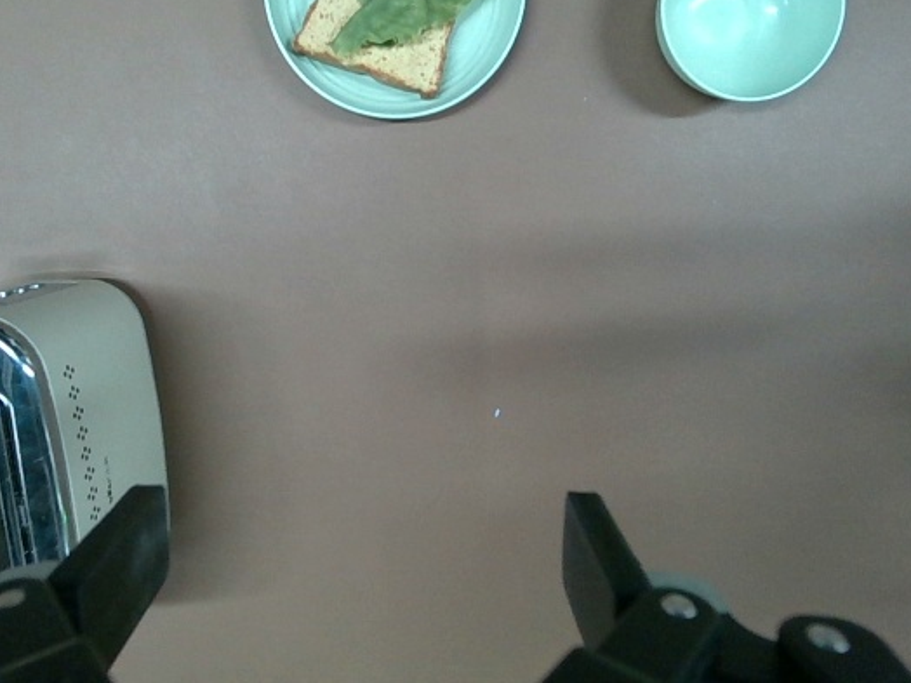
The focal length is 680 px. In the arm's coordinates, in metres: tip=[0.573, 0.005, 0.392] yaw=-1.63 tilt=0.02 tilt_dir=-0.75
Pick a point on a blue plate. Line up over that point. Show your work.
Blue plate: at (485, 30)
Where the gripper would land: (391, 313)
Error right in the image ≈ 0.078 m
Error up in the image ≈ 0.224 m
Image right, in the arm's axes = (cos(yaw), sin(yaw)) = (cos(-1.63), sin(-1.63)) = (-0.059, -0.998)
Image up, in the arm's axes = (-sin(yaw), cos(yaw)) = (0.998, -0.059)
Move = error right × image right + error up × image up = 0.078 × (-0.059, -0.998) + 0.224 × (0.998, -0.059) = (0.219, -0.091) m
Goal = tip + move = (0.573, 0.005) + (0.219, -0.091) = (0.792, -0.086) m
Distance to move = √(0.219² + (-0.091)²) = 0.237 m
Lined up before the move (within 0.02 m)? 0.237 ≥ 0.02, so no
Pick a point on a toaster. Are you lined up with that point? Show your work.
Toaster: at (14, 391)
Where the gripper would land: (391, 313)
Error right in the image ≈ -0.212 m
Error up in the image ≈ -0.018 m
Image right, in the arm's axes = (cos(yaw), sin(yaw)) = (cos(-1.63), sin(-1.63)) = (-0.059, -0.998)
Image up, in the arm's axes = (-sin(yaw), cos(yaw)) = (0.998, -0.059)
Move = error right × image right + error up × image up = -0.212 × (-0.059, -0.998) + (-0.018) × (0.998, -0.059) = (-0.005, 0.213) m
Goal = tip + move = (0.573, 0.005) + (-0.005, 0.213) = (0.568, 0.218) m
Distance to move = √((-0.005)² + 0.213²) = 0.213 m
Lined up (within 0.02 m)? 0.213 ≥ 0.02, so no
